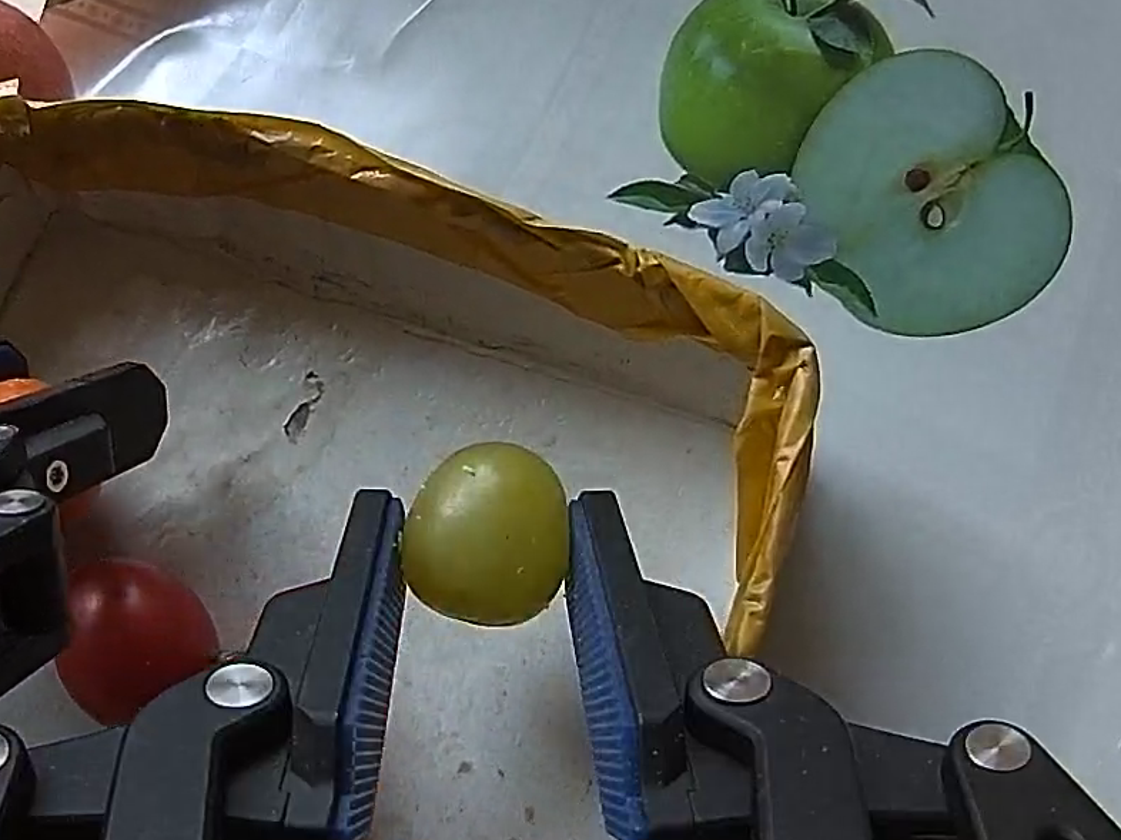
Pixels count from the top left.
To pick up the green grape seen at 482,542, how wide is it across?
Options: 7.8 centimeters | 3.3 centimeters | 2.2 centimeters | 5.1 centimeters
2.2 centimeters

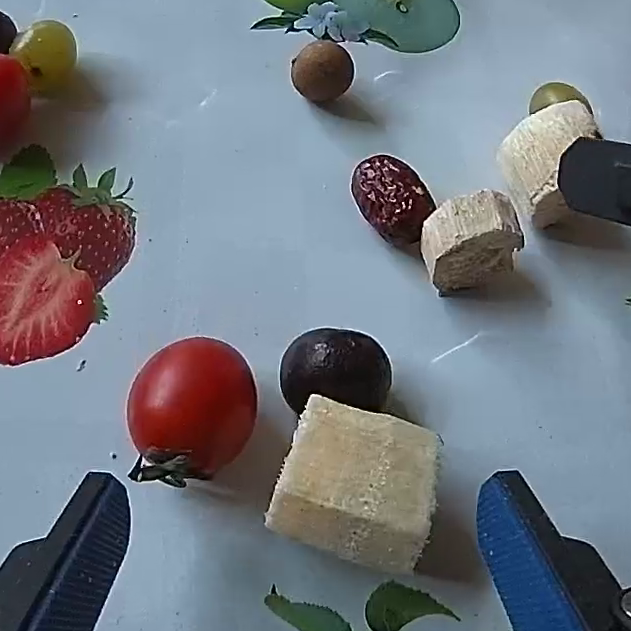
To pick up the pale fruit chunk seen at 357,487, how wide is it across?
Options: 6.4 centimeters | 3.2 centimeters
3.2 centimeters

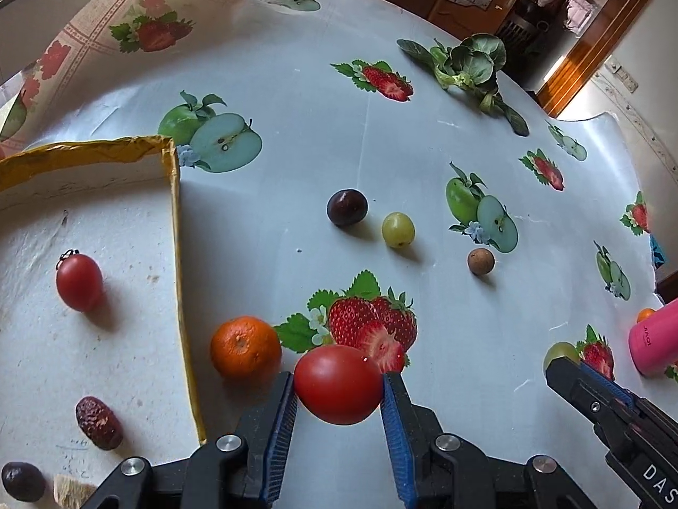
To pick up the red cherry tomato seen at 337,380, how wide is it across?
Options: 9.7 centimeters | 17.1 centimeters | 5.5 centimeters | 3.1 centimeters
3.1 centimeters

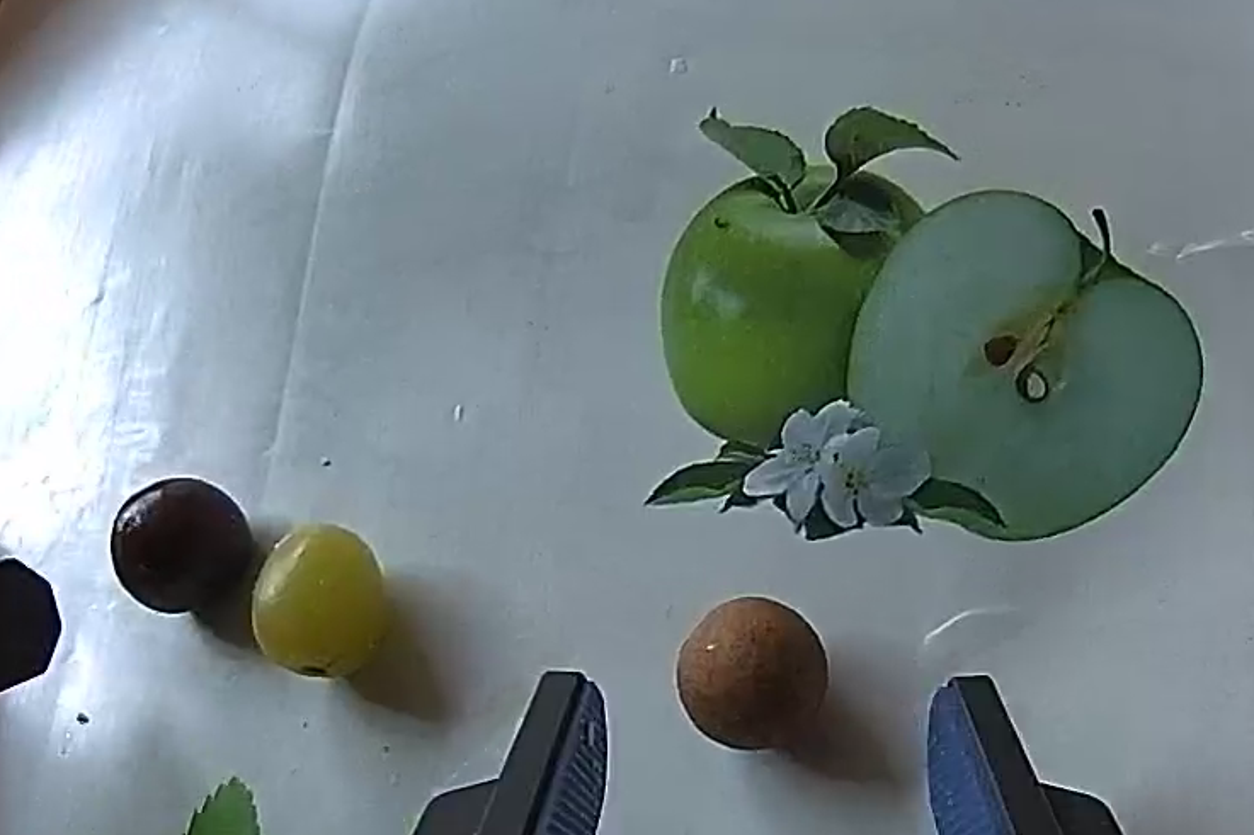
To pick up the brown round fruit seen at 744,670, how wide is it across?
2.0 centimeters

